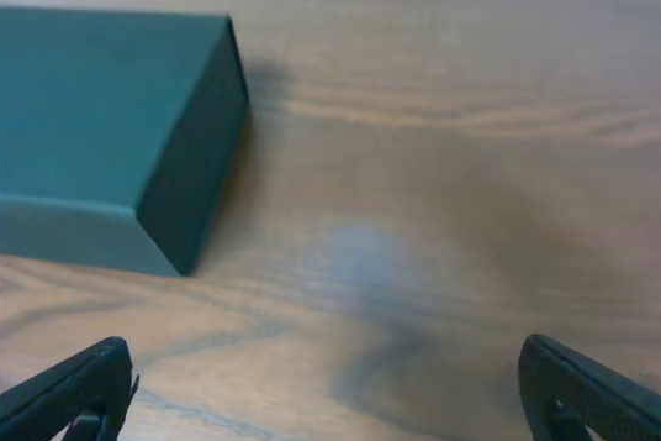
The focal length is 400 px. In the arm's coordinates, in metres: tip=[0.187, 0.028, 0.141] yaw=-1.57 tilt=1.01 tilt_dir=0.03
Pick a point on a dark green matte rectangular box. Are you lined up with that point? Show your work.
Dark green matte rectangular box: pixel (89, 103)
Going straight down, the gripper lands at: (333, 433)
Gap right in the picture: about -0.144 m
Gap up in the picture: about 0.169 m
Picture right, in the arm's axes = (cos(yaw), sin(yaw)) = (cos(-1.57), sin(-1.57)) = (0.001, -1.000)
Picture up, in the arm's axes = (-sin(yaw), cos(yaw)) = (1.000, 0.001)
Move = gap right * picture right + gap up * picture up = -0.144 * (0.001, -1.000) + 0.169 * (1.000, 0.001) = (0.169, 0.144) m
Target = tip + move = (0.187, 0.028) + (0.169, 0.144) = (0.356, 0.172) m
Length of the move = sqrt(0.169^2 + 0.144^2) = 0.222 m
Lined up (within 0.02 m)? 0.222 >= 0.02, so no
